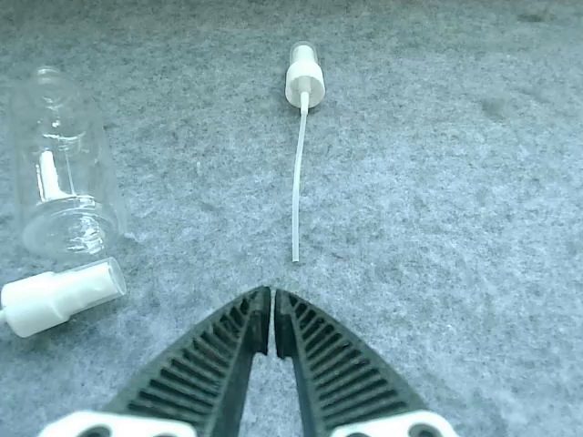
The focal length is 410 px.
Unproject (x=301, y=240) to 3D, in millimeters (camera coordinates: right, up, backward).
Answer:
(0, -10, -194)

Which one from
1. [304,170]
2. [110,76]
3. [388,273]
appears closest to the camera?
[388,273]

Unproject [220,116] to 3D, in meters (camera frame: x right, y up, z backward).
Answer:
(-0.047, 0.059, -0.238)

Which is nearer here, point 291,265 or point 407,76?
point 291,265

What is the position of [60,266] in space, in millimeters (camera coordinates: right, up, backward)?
(-109, -21, -186)

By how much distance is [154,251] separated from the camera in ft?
0.623

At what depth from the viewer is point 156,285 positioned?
181 mm

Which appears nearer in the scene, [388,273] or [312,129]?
[388,273]

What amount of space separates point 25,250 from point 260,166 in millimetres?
118

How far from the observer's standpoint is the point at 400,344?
168 millimetres

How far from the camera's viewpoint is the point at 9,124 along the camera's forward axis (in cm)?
23.4

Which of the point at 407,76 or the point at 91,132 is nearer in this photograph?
the point at 91,132

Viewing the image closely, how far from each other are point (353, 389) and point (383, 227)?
0.403ft

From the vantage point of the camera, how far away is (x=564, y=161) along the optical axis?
0.731ft

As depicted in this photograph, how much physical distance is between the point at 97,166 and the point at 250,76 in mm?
106

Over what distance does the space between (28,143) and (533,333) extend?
0.877ft

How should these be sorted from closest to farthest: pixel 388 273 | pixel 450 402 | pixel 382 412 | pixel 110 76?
pixel 382 412 < pixel 450 402 < pixel 388 273 < pixel 110 76

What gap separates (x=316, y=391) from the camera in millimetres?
85

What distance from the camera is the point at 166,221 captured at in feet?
0.653

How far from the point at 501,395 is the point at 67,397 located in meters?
0.165

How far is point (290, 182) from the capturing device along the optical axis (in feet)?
0.699

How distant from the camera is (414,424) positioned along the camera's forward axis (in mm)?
74

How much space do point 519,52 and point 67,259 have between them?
0.294 meters
